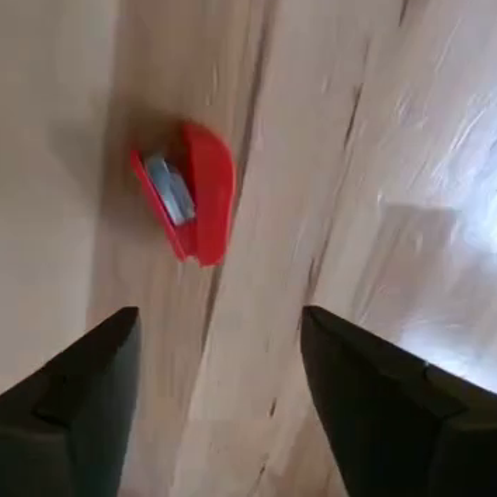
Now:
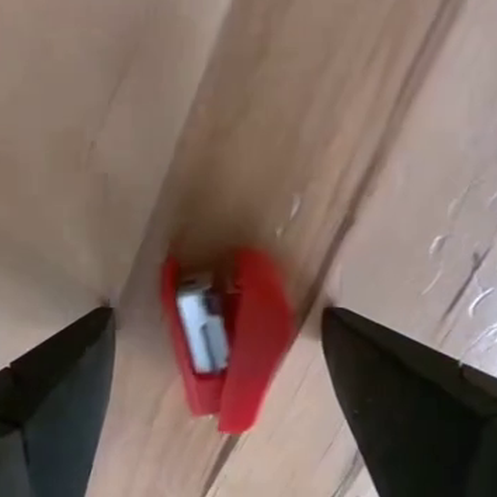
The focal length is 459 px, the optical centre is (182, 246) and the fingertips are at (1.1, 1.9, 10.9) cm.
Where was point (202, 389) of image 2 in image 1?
[182, 237]
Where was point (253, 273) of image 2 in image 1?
[197, 137]
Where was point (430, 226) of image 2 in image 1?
[318, 72]
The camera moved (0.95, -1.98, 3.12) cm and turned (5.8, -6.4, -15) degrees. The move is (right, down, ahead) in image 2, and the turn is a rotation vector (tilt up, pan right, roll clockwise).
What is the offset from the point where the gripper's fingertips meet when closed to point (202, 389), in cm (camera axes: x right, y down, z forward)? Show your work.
Match in image 1: (182, 237)
Lens distortion: small
Corrected for the turn = (182, 237) rotated by (-5.8, 6.4, 15) degrees = (229, 290)
Parallax in y = 290 - 389 = -99 px
Pixels from centre = 290 - 246 = 44 px
Depth = (focal length * move down - pixels from centre * move ahead) / parallax = (459 * (-1.98) - 44 * 3.12) / (-99) = (-908.82 - 137.28) / (-99) = -1046.1 / (-99) = 10.6 cm
Right of the camera = (x - centre x) * depth / focal length = (202 - 182) * 10.6 / 459 = 0.5 cm
Down from the camera = (y - centre y) * depth / focal length = (389 - 246) * 10.6 / 459 = 3.3 cm
From the fingertips = (right, down, depth) - fingertips = (0.5, 3.3, 10.6) - (1.1, 1.9, 10.9) = (-0.6, 1.4, -0.3) cm
Would the fingertips close on that exact spot? maybe
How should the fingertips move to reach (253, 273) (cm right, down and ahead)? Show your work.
Match in image 1: (197, 137)
Lens distortion: small
Corrected for the turn = (197, 137) rotated by (-5.8, 6.4, 15) degrees = (269, 198)
Parallax in y = 198 - 273 = -75 px
Pixels from centre = 198 - 246 = -48 px
Depth = (focal length * move down - pixels from centre * move ahead) / parallax = (459 * (-1.98) - (-48) * 3.12) / (-75) = (-908.82 - (-149.76)) / (-75) = -759.06 / (-75) = 10.1 cm
Right of the camera = (x - centre x) * depth / focal length = (253 - 182) * 10.1 / 459 = 1.6 cm
Down from the camera = (y - centre y) * depth / focal length = (273 - 246) * 10.1 / 459 = 0.6 cm
From the fingertips = (right, down, depth) - fingertips = (1.6, 0.6, 10.1) - (1.1, 1.9, 10.9) = (0.5, -1.3, -0.8) cm
Would the fingertips close on that exact spot? maybe
